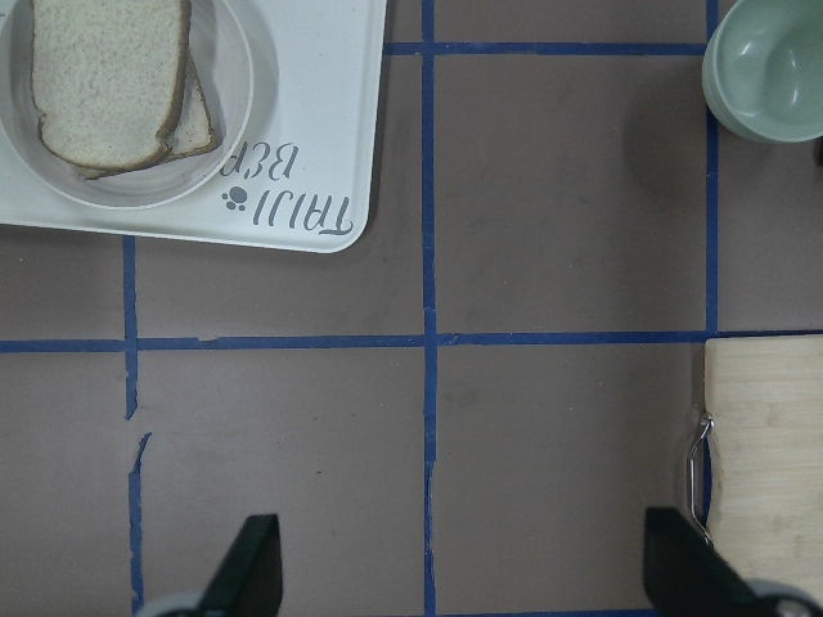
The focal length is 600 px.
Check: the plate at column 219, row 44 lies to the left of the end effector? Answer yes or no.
yes
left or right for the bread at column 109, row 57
left
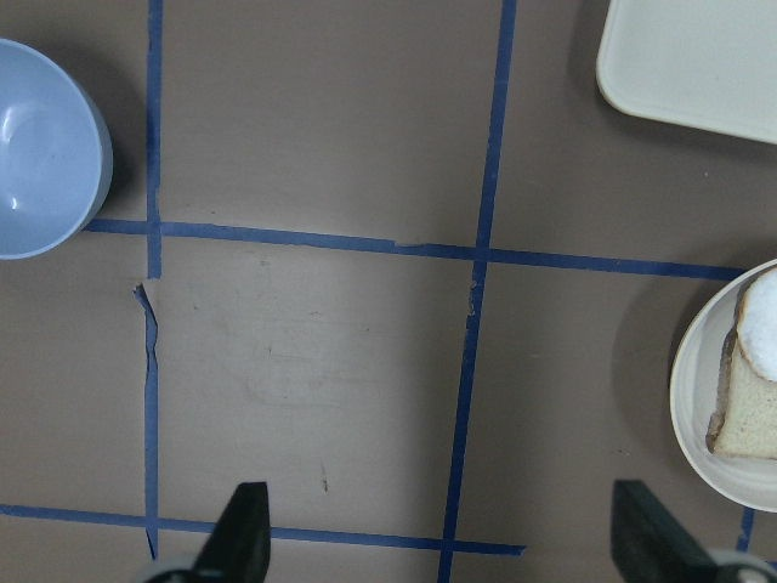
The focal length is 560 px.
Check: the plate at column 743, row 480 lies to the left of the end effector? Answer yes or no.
no
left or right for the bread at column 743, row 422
right
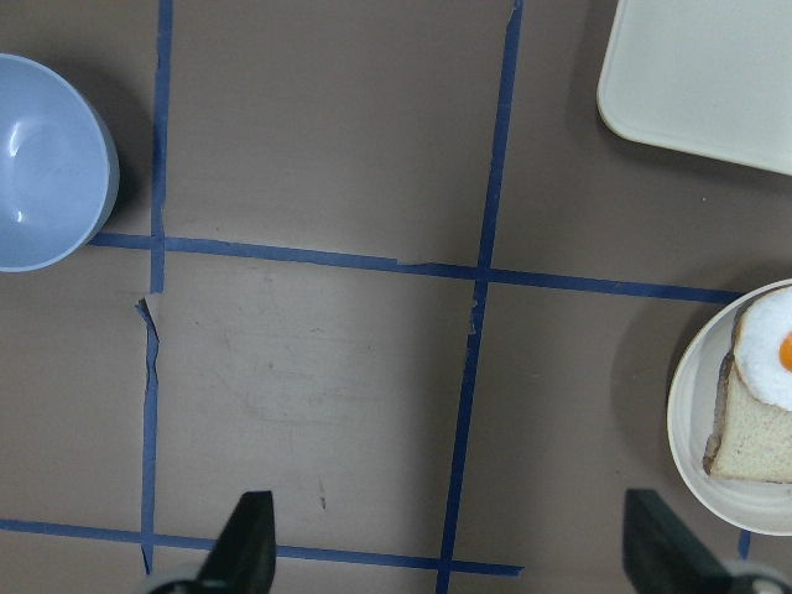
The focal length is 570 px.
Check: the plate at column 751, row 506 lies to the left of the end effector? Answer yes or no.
no
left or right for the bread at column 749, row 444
right
